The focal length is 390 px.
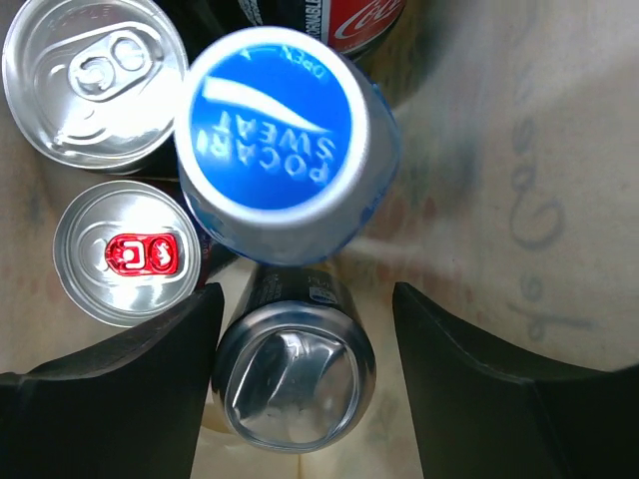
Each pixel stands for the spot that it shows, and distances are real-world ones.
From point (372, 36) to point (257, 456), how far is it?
233 millimetres

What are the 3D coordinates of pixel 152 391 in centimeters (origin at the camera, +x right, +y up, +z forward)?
(-3.8, -3.4, 8.8)

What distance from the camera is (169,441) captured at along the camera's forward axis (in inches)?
3.83

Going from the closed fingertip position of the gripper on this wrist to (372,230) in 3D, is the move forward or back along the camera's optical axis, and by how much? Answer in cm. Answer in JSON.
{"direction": "forward", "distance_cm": 6.5}

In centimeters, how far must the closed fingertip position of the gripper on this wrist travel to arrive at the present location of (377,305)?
6.4

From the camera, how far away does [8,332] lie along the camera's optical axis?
14.5 centimetres

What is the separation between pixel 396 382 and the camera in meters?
0.169

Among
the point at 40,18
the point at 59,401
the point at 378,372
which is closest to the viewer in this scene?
the point at 59,401

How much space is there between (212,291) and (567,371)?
10.8cm

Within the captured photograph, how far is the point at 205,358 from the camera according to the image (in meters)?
0.127

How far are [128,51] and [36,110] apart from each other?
33 mm

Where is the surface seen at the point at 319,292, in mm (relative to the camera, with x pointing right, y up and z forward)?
(-1, -17, 134)

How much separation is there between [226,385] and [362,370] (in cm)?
4.2

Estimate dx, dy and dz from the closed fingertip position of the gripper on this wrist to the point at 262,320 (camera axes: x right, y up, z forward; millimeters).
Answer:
(-12, -4, -30)

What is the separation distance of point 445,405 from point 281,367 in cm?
5.1

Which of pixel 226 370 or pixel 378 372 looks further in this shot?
pixel 378 372

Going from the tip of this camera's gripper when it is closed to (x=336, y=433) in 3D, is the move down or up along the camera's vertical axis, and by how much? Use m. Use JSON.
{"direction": "down", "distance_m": 0.041}

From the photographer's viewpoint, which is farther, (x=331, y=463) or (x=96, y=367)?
(x=331, y=463)

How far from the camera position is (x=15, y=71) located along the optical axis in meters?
0.113

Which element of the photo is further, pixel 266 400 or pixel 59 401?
pixel 266 400

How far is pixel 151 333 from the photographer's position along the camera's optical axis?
9.6cm

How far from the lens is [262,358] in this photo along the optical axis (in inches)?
4.66

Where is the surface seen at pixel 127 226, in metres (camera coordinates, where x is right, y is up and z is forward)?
(-0.067, 0.005, 0.133)

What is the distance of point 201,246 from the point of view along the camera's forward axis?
0.134 meters

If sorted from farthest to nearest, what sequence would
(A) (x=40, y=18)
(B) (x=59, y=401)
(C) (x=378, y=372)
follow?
(C) (x=378, y=372) → (A) (x=40, y=18) → (B) (x=59, y=401)

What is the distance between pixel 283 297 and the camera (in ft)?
0.414

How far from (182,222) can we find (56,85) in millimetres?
54
